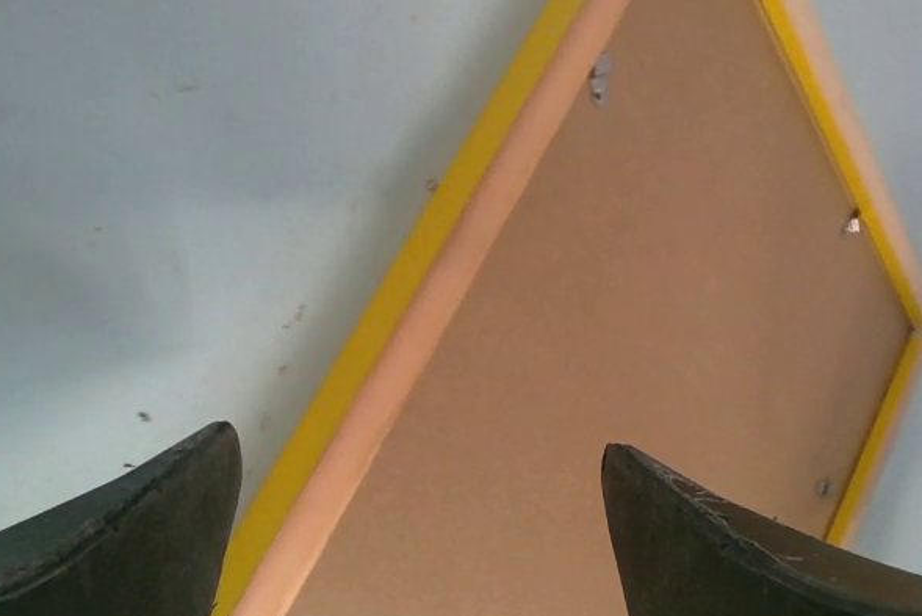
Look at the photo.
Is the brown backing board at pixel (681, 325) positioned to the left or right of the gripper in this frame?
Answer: right
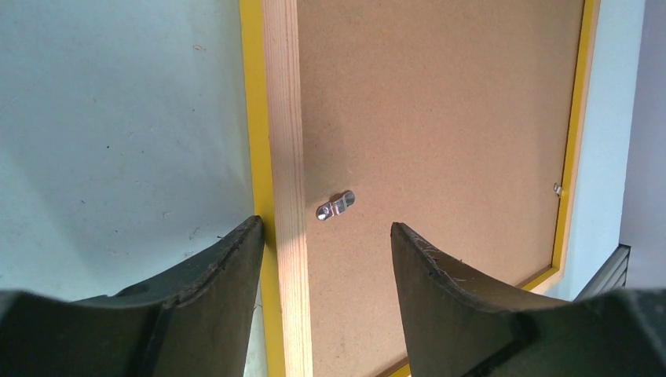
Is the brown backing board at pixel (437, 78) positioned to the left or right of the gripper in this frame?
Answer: right
